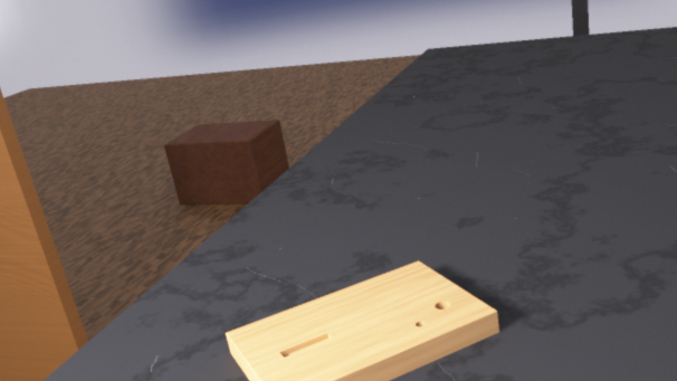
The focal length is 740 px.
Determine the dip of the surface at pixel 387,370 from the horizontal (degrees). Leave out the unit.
90

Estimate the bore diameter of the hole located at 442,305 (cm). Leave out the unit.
0.9

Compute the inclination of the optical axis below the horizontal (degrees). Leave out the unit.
20

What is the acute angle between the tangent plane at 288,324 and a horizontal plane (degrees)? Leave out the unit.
0

